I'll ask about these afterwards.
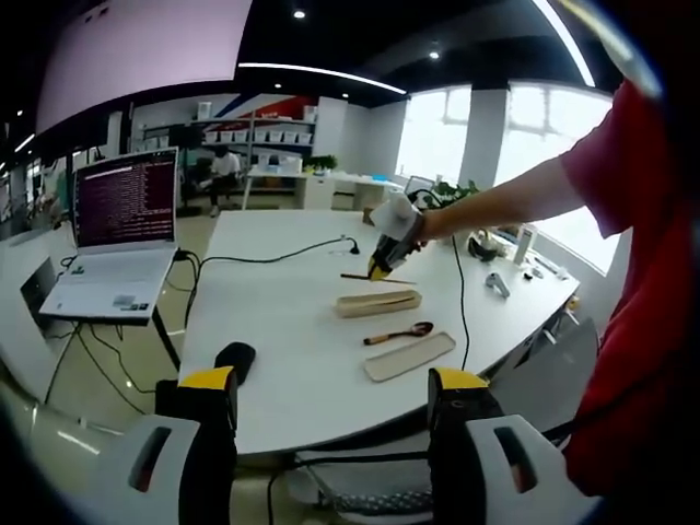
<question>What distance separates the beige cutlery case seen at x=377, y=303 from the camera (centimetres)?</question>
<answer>59</answer>
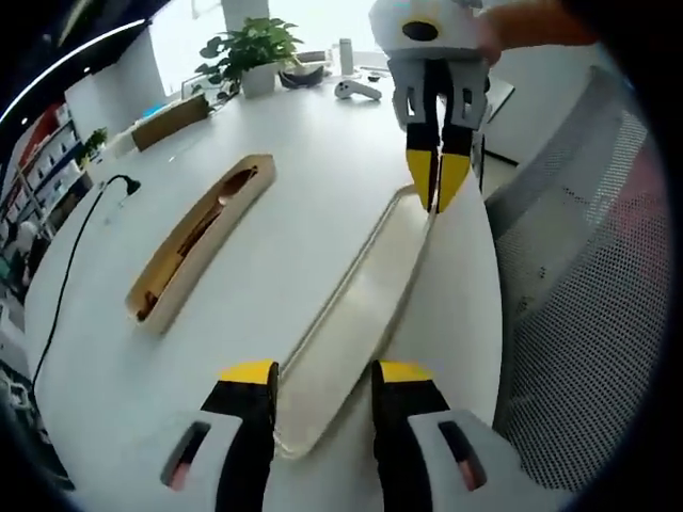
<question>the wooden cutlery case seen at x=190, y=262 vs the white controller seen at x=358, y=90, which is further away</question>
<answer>white controller</answer>
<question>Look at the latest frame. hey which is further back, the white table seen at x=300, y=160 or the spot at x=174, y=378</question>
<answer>white table seen at x=300, y=160</answer>
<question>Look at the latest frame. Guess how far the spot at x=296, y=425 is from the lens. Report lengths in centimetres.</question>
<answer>10</answer>
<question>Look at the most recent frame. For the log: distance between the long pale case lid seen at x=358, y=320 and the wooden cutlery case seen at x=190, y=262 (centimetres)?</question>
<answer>15</answer>
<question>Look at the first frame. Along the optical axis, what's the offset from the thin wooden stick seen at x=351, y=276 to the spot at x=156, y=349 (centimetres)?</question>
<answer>41</answer>
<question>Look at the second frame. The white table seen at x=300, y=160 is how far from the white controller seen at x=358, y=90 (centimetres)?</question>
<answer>38</answer>
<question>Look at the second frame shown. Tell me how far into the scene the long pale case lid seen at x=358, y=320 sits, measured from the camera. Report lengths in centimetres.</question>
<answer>15</answer>
